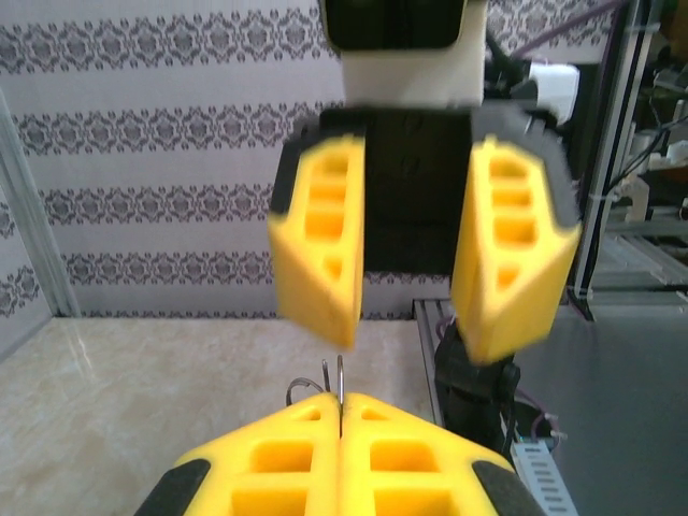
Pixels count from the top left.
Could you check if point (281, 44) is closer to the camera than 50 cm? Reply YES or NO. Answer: NO.
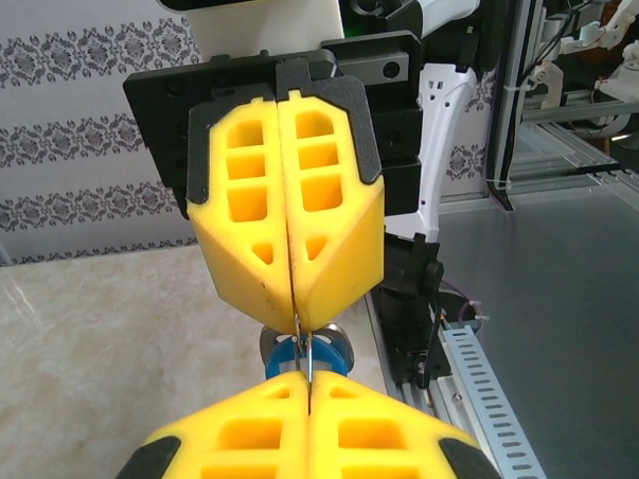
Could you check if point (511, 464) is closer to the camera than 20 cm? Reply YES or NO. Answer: NO.
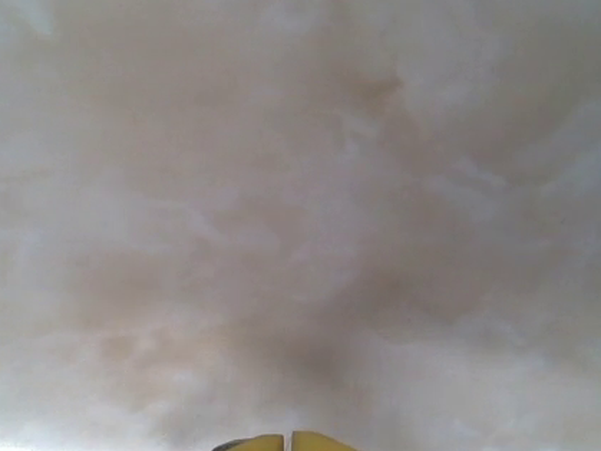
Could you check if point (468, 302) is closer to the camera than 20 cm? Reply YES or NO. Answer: YES.
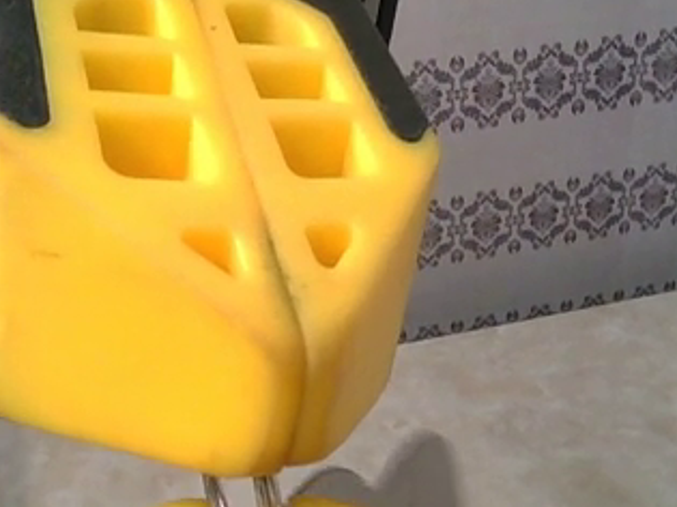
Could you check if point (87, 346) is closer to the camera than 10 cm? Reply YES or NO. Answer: YES.
